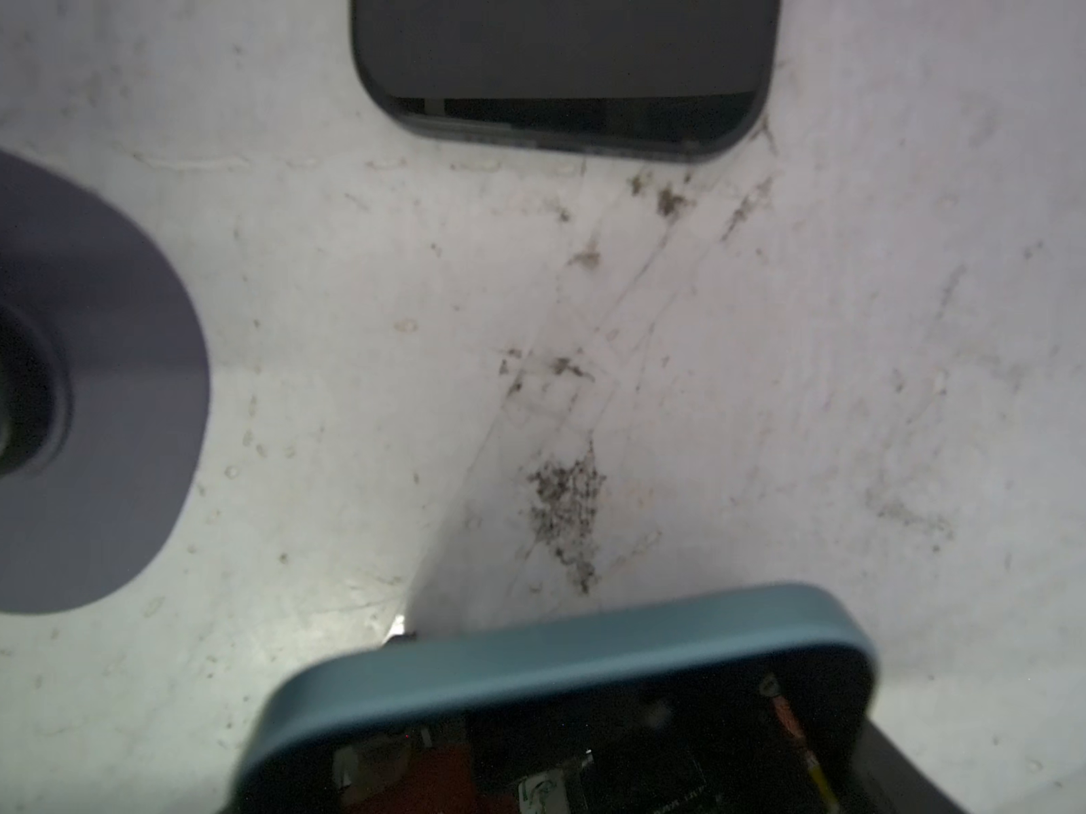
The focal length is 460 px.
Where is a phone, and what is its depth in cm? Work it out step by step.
Pixel: (606, 77)
Endpoints: (360, 79), (769, 79)
Apparent size = 769 - 360 = 409 px
Physical size ~ 7.0 cm
Depth = focal length * physical size / apparent size = 460 * 7.0 / 409 = 7.9 cm
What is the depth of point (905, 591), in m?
0.101
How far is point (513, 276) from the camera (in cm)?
8.9
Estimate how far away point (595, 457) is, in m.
0.094
